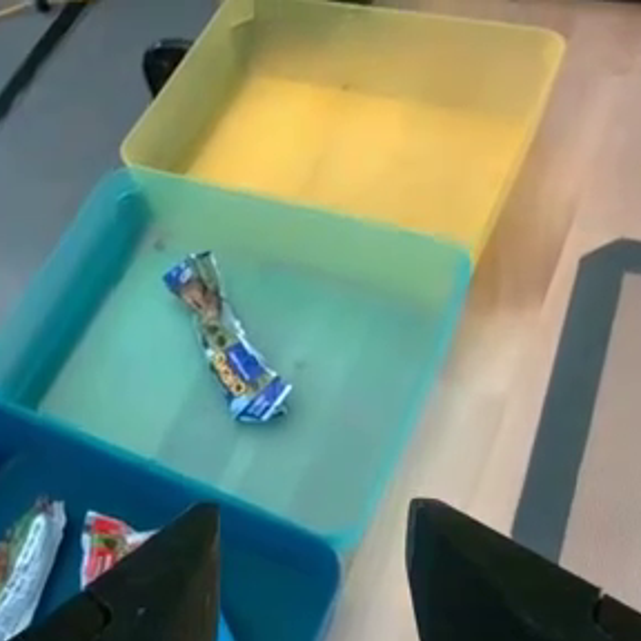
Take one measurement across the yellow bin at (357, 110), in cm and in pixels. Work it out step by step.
True size ~ 25.6 cm
Edge pixels: (188, 57), (525, 148)
Apparent size = sqrt((525 - 188)**2 + (148 - 57)**2) = 349 px
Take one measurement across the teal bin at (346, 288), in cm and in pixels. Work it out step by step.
True size ~ 25.7 cm
Edge pixels: (59, 249), (420, 406)
Apparent size = sqrt((420 - 59)**2 + (406 - 249)**2) = 394 px
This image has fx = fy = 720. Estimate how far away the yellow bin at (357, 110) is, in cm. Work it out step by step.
Depth = focal length * true size / apparent size = 720 * 25.6 / 349 = 52.8 cm
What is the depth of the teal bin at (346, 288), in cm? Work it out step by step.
Depth = focal length * true size / apparent size = 720 * 25.7 / 394 = 47.0 cm
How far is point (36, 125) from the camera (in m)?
2.02
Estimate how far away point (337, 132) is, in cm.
55.3
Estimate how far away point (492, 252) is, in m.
0.48
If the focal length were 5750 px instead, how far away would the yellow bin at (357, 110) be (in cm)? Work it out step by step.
Depth = focal length * true size / apparent size = 5750 * 25.6 / 349 = 421.8 cm
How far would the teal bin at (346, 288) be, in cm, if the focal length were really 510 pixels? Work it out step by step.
Depth = focal length * true size / apparent size = 510 * 25.7 / 394 = 33.3 cm
